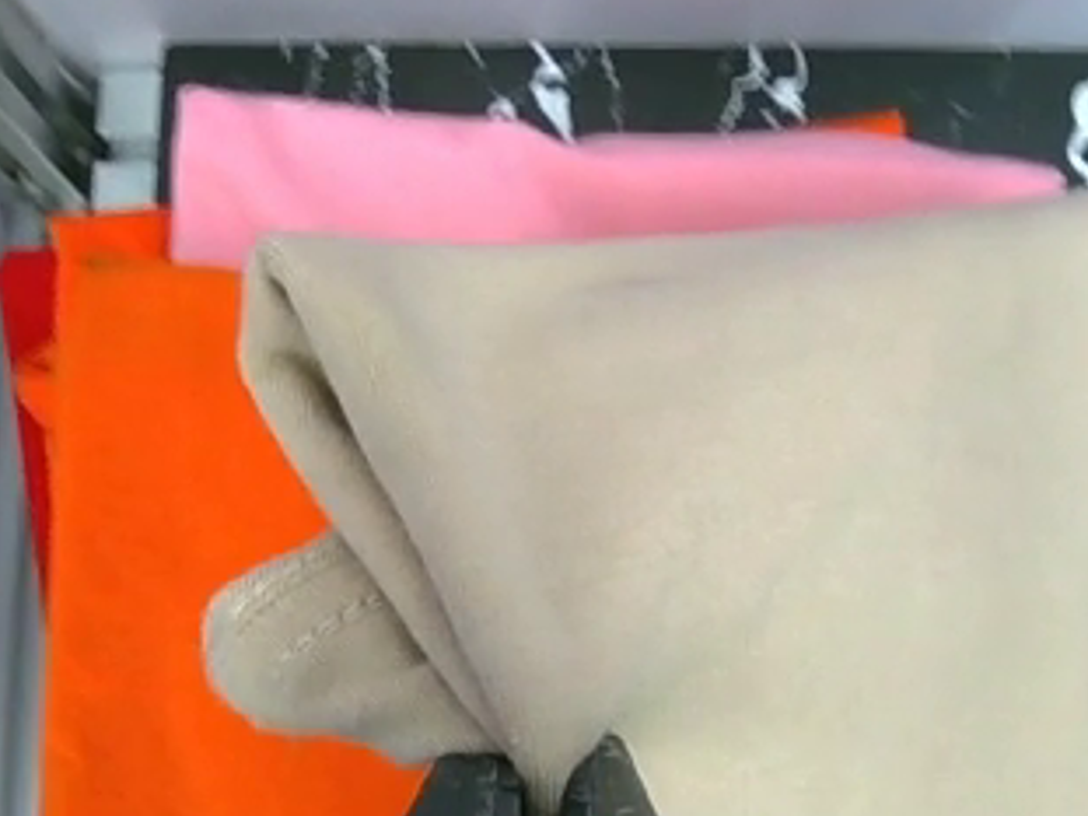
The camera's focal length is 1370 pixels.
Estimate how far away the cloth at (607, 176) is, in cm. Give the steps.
Actual size ≈ 21.9 cm
Edges: (173, 176), (1054, 176)
Size in pixels = 1054 − 173 = 881 px
Distance from the camera = focal length × actual size ÷ size in pixels = 1370 × 21.9 ÷ 881 = 34.1 cm
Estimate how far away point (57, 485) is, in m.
0.29
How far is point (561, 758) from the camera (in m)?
0.13
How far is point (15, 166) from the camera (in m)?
0.40
